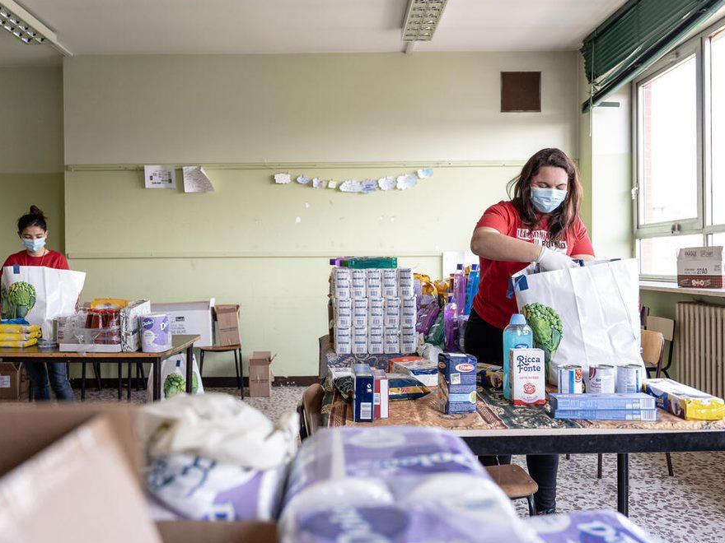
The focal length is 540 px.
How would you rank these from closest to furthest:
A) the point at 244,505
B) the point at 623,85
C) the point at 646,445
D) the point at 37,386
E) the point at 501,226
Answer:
the point at 244,505 → the point at 646,445 → the point at 501,226 → the point at 37,386 → the point at 623,85

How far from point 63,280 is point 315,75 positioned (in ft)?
9.99

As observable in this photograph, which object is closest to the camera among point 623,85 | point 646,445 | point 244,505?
point 244,505

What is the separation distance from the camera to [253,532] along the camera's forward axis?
691 mm

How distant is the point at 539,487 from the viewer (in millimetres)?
1939

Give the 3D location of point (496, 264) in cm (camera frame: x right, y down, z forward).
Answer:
(52, -3, 213)

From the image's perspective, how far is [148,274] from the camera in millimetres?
5071

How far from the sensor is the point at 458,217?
513 centimetres

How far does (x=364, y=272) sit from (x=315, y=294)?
2.82 m

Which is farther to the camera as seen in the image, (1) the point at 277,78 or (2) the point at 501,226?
(1) the point at 277,78

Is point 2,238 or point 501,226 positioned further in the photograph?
point 2,238

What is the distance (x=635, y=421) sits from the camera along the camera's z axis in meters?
1.44

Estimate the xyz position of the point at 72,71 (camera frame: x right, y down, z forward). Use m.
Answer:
(-2.72, -1.88, 5.00)

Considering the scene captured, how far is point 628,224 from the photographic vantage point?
502cm

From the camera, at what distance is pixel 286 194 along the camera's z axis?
200 inches

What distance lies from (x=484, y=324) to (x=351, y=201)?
3082mm

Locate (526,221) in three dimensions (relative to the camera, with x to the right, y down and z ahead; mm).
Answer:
(637, -193, 2128)

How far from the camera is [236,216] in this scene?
5.07 metres

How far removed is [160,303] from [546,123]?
3884mm

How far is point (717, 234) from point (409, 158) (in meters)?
2.51

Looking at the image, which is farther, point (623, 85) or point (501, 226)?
point (623, 85)

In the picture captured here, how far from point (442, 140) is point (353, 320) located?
10.5 ft

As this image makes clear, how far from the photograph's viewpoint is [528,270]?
1.81 metres
